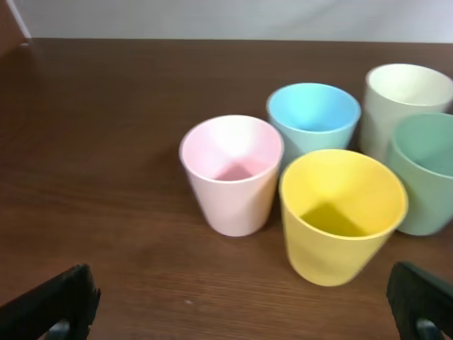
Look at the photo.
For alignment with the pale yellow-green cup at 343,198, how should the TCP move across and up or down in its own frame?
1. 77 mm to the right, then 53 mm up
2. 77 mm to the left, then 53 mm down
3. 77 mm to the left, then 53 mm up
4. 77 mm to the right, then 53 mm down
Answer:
4.
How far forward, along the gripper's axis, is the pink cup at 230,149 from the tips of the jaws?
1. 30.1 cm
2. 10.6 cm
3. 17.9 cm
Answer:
3.
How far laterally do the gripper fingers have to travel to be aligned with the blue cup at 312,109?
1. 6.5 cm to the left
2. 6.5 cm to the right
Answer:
2.
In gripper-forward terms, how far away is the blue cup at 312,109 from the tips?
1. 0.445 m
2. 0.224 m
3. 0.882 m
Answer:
2.
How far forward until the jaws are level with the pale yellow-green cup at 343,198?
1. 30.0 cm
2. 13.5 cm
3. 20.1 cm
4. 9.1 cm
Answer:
2.
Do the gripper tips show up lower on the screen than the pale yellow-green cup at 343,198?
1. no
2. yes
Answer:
2.
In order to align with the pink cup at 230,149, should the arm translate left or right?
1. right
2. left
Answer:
2.
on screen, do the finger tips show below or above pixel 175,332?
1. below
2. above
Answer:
2.
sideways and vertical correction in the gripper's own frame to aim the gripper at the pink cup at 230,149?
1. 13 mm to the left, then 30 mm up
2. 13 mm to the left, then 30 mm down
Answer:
2.
